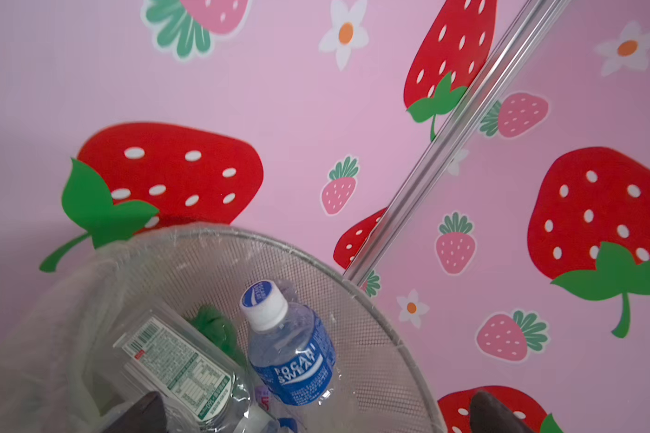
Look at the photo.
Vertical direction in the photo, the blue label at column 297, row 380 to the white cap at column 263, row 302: up.
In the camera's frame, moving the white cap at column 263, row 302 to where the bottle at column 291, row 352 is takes 23mm to the right, 36mm down and 6mm back.
